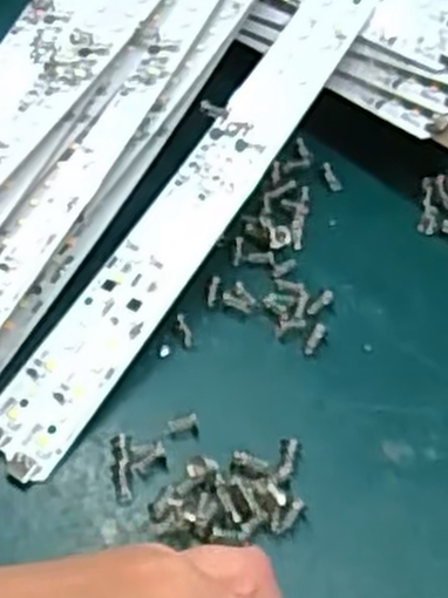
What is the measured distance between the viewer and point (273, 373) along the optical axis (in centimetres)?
33.3

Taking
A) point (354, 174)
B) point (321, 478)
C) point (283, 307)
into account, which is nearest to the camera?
point (321, 478)

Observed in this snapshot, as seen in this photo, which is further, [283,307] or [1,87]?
[1,87]

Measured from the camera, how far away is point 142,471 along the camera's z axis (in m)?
0.307

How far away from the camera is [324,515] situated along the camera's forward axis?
30.2cm

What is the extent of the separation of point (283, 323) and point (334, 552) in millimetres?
83

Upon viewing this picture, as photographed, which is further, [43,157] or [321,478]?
[43,157]

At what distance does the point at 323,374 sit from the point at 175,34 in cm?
15.2

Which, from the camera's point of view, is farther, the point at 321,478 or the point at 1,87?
the point at 1,87

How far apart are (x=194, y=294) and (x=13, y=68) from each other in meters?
0.146

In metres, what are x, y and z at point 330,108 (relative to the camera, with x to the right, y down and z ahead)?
(0.045, -0.080, 0.393)

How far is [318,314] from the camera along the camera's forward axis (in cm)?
34.5

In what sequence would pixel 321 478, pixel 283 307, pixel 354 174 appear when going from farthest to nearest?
pixel 354 174 > pixel 283 307 > pixel 321 478

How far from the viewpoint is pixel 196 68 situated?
0.378m

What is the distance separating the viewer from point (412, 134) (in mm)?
369

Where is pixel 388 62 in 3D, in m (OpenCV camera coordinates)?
(0.066, -0.094, 0.373)

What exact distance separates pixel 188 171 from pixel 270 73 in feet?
0.183

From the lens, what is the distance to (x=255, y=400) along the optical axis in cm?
32.6

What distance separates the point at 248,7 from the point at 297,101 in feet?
0.211

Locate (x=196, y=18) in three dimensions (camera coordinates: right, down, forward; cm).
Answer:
(-1.1, -11.8, 38.5)

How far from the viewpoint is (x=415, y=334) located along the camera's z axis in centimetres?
34.5

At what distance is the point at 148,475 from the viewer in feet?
1.009

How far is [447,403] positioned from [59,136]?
174 mm
